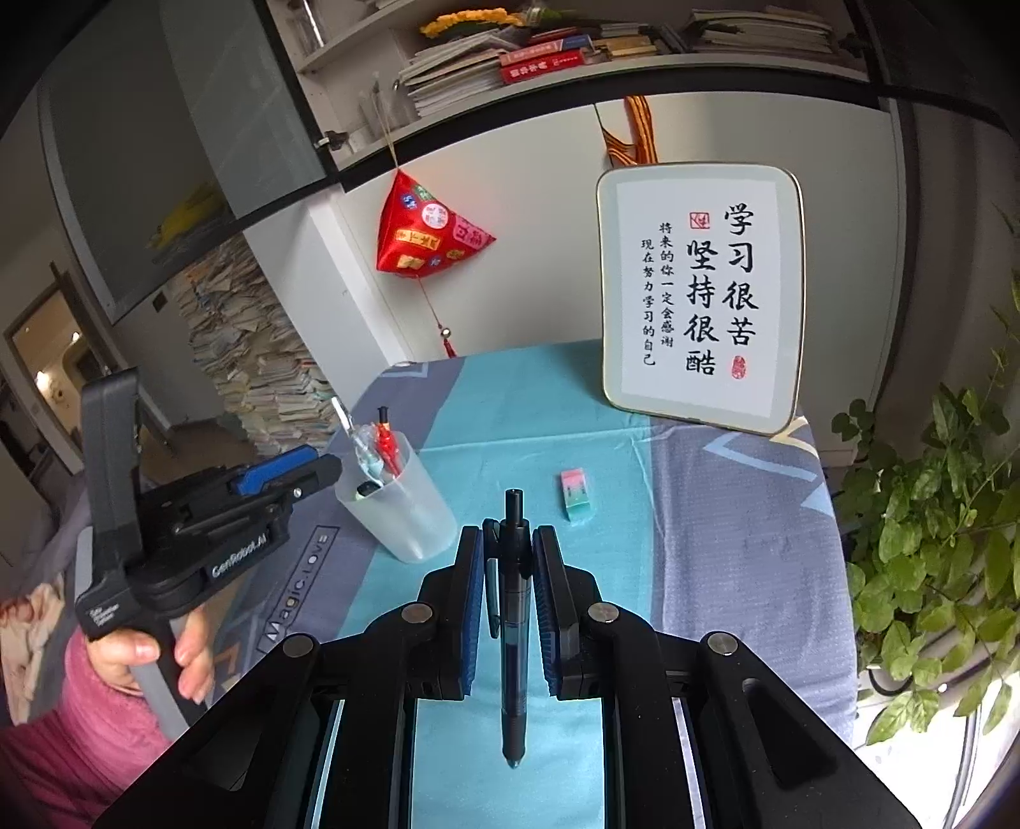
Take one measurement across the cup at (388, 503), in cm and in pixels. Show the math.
Actual size ~ 6.6 cm
Opposite edges: (359, 521), (431, 479)
Apparent size = sqrt((431 - 359)**2 + (521 - 479)**2) = 83 px
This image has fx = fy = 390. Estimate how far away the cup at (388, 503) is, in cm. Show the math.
Depth = focal length * actual size / apparent size = 390 * 6.6 / 83 = 31.0 cm
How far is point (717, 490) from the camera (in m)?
0.283
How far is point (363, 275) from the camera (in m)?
0.747
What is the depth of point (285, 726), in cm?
4.0
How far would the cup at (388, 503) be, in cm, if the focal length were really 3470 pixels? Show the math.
Depth = focal length * actual size / apparent size = 3470 * 6.6 / 83 = 275.9 cm
